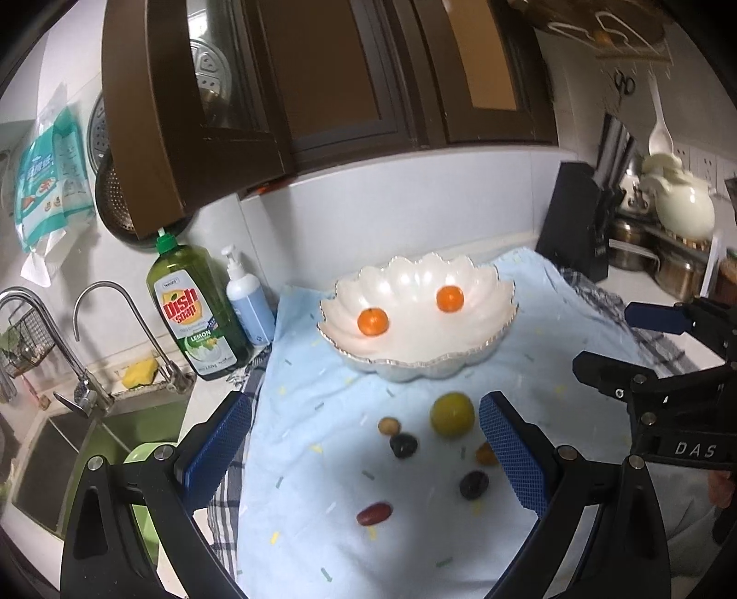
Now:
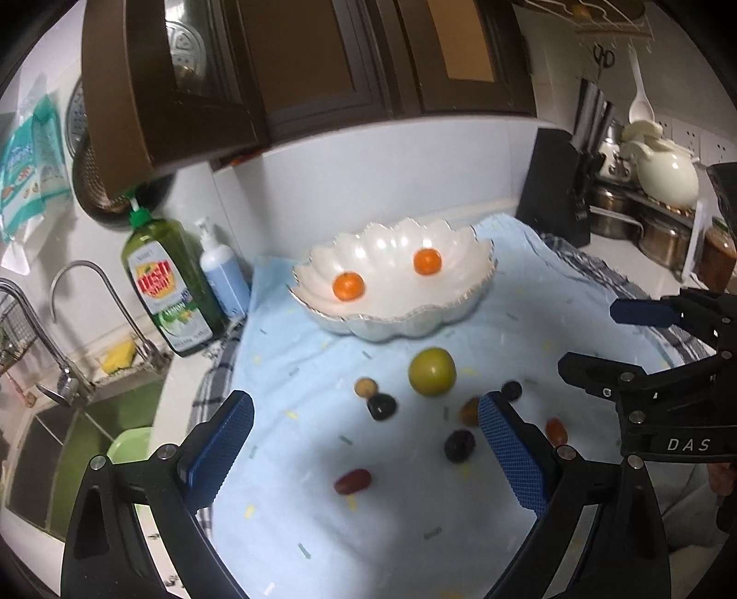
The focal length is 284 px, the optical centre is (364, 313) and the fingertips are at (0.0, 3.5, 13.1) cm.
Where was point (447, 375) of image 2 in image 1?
[466, 418]
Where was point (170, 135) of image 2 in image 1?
[201, 176]
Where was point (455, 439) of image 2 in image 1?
[471, 478]
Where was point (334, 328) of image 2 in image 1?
[359, 366]
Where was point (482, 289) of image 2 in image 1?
[502, 333]
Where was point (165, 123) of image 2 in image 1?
[195, 163]
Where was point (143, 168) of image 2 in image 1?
[175, 212]
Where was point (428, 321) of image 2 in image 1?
[452, 367]
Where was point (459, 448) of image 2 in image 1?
[473, 487]
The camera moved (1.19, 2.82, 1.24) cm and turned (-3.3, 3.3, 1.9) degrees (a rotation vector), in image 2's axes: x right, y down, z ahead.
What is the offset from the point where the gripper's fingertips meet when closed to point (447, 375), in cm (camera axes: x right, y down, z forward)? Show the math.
Match in image 1: (466, 418)
Lens distortion: too large to triangulate
Estimated depth ≈ 24.9 cm
Right of the camera ≈ 7.6 cm
Down from the camera ≈ 5.7 cm
From the fingertips = (right, down, depth) − fingertips = (7.6, 5.7, 24.9) − (0.0, 3.5, 13.1) = (7.6, 2.2, 11.8) cm
Between the fingers? no
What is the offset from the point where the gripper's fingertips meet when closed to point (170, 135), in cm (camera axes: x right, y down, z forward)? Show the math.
Match in image 1: (201, 176)
Lens distortion: too large to triangulate
Estimated depth ≈ 15.3 cm
Right of the camera ≈ -15.6 cm
Down from the camera ≈ -14.3 cm
From the fingertips = (right, down, depth) − fingertips = (-15.6, -14.3, 15.3) − (0.0, 3.5, 13.1) = (-15.6, -17.8, 2.2) cm
Between the fingers? no
